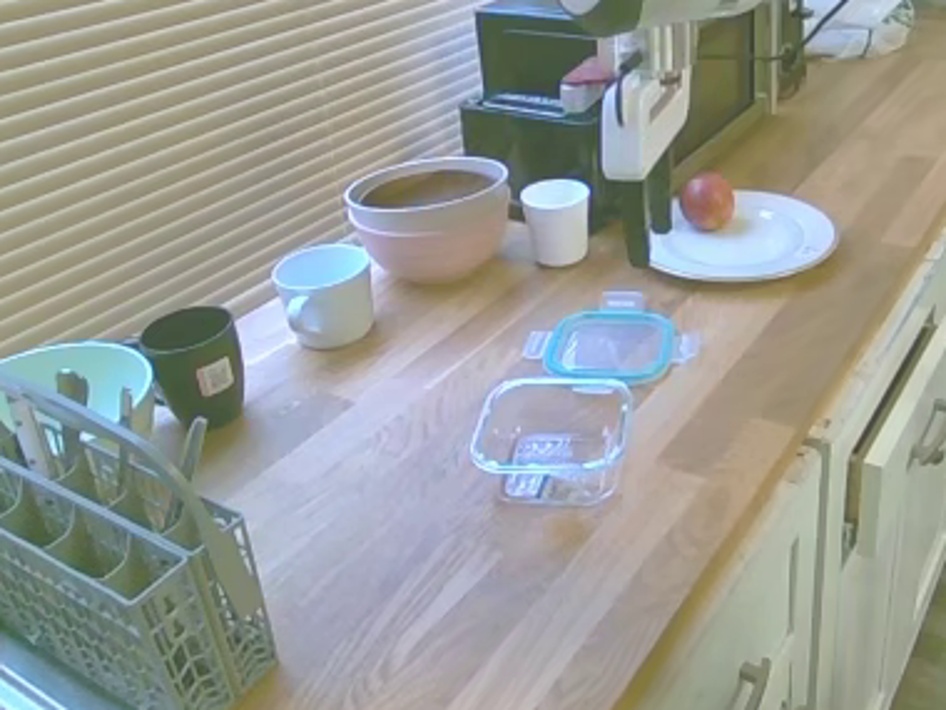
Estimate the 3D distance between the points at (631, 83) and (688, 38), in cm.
7.1
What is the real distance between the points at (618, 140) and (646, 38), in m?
0.093
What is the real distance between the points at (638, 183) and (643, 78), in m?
0.089
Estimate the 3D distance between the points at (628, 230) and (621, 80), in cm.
14.7
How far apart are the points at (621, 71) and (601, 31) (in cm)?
7.9
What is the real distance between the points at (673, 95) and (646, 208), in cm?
12.0
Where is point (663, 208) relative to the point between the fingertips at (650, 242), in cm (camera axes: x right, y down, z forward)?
1.4, -3.5, 2.6
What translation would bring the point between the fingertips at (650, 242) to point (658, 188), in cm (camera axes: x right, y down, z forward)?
0.8, -5.4, 1.9
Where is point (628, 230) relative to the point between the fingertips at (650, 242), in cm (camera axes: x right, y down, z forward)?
-2.3, -1.0, -5.7
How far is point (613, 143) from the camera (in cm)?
80.7
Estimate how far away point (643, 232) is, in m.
0.882
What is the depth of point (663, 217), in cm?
97.2
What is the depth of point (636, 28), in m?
0.725
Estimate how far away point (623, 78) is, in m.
0.795
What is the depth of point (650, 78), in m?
0.835
